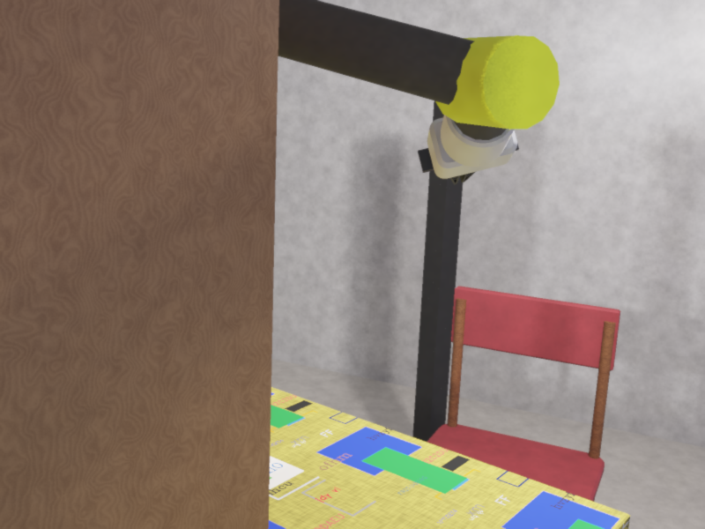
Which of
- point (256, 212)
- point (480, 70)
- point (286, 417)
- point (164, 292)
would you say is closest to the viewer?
point (164, 292)

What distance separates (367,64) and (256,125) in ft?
0.631

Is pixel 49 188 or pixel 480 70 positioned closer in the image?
pixel 49 188

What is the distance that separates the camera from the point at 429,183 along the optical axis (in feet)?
8.569

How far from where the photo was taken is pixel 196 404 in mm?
479

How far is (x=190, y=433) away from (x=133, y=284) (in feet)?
0.349

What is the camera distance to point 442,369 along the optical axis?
2.763 metres

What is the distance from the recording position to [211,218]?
46.3 centimetres

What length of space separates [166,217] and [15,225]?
3.49 inches

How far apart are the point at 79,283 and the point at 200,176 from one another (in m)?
0.093

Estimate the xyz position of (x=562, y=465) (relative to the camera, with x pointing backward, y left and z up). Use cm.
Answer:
(-201.1, -52.4, -50.0)

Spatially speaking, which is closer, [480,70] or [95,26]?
[95,26]

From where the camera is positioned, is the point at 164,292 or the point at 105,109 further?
the point at 164,292

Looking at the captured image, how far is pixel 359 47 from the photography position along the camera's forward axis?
63.9 cm

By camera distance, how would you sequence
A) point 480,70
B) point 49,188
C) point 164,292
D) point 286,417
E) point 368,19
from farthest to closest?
1. point 286,417
2. point 368,19
3. point 480,70
4. point 164,292
5. point 49,188

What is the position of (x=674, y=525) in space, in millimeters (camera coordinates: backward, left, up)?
(-2630, -1050, -852)

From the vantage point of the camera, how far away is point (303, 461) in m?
0.988

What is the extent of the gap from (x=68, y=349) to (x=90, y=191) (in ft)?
0.258

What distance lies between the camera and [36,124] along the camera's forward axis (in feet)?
1.196

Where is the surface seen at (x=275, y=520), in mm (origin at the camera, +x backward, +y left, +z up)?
(-855, 82, -271)

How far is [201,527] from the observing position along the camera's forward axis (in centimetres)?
50.0

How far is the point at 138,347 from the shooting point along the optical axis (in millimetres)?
435

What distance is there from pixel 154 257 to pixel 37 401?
95 millimetres
